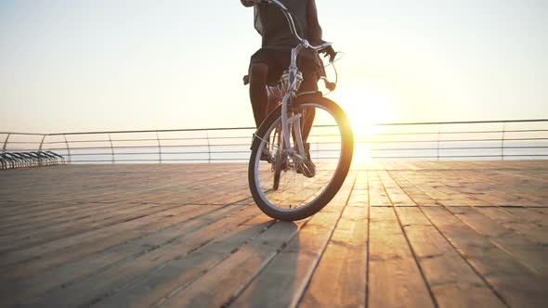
What is the direct line distance between the shoe seen at (307,164) and the bicycle tire seen at (336,173) (feet)?
1.1 feet
how far away is the spot at pixel (289,42) from the camera in this shot
[feet]
7.7 feet
Give me the depth of the black shorts seen at (283,64). [feet]
7.9 feet
Who's closer to the camera, the shoe seen at (307,164) or the bicycle tire seen at (336,173)?
the bicycle tire
Tell me the distance between the camera and the bicycle fork seen at (295,129). [feet]
7.1 feet
Is the spot at pixel (275,124) at a shallower depth than the spot at pixel (305,6)?
yes
